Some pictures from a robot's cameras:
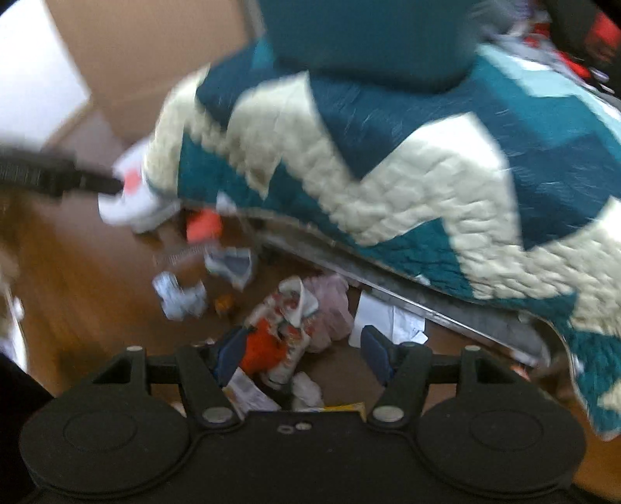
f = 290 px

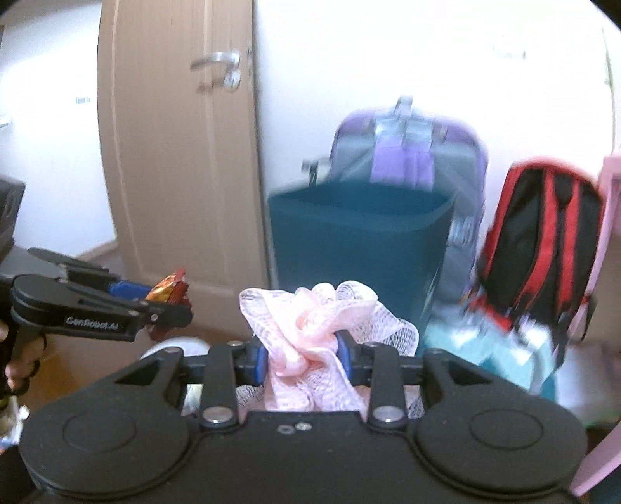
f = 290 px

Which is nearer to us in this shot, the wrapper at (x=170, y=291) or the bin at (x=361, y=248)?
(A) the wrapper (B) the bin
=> (A) the wrapper
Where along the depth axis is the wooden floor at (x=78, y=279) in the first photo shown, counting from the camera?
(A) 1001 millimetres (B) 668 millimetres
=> (B) 668 millimetres
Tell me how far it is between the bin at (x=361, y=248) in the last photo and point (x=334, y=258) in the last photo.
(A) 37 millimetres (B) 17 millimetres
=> (A) 37 millimetres
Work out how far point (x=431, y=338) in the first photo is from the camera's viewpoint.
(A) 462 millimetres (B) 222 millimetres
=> (A) 462 millimetres
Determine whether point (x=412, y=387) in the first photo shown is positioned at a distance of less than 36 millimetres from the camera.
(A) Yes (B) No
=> (B) No
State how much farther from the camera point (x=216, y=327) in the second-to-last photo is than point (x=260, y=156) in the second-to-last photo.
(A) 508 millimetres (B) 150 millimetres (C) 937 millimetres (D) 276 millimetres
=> (D) 276 millimetres
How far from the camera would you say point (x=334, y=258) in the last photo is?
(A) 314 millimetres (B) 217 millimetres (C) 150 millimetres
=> (A) 314 millimetres
